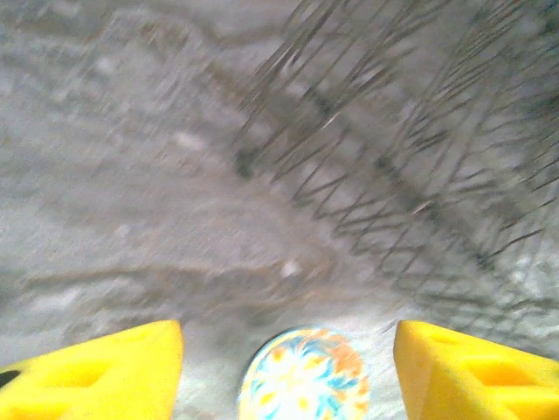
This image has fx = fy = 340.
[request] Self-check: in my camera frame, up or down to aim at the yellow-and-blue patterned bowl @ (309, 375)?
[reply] Down
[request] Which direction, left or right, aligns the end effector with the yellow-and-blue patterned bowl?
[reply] Right
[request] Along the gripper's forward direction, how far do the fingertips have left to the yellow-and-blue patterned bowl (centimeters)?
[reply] 17.0 cm
